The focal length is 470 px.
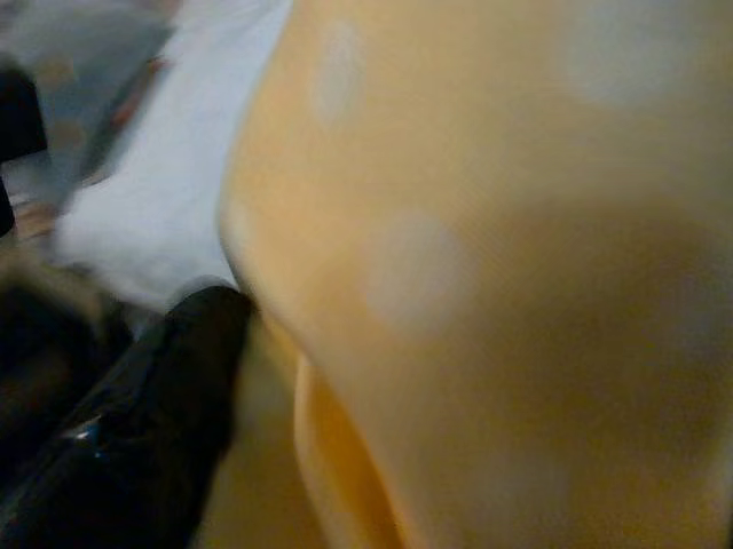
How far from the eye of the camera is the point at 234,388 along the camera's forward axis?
8.0cm

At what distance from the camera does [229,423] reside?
0.07m

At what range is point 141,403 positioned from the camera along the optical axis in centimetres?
6.0

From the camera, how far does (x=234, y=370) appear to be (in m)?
0.08

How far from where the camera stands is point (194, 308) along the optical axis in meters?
0.08

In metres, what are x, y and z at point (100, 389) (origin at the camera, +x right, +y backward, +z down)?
(-0.036, -0.062, 0.016)

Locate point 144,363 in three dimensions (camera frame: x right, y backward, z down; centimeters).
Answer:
(-3.1, -6.4, 1.3)

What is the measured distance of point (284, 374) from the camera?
0.08 metres

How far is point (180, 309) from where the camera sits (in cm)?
7.8

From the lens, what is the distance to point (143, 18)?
0.88 metres

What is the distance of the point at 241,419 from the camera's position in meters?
0.08

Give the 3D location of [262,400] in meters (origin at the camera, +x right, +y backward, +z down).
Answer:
(-0.018, -0.079, 0.022)
